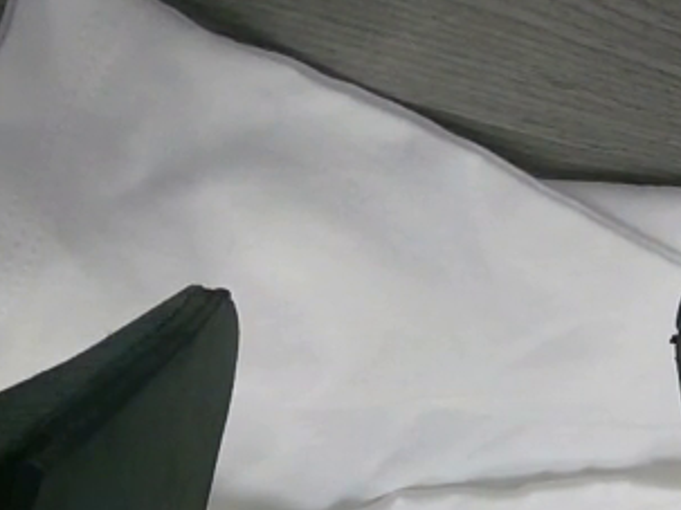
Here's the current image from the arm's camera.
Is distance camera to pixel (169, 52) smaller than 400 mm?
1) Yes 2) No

1)

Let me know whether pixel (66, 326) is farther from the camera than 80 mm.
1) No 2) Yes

2)

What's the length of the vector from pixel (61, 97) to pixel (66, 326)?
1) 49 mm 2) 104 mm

1)

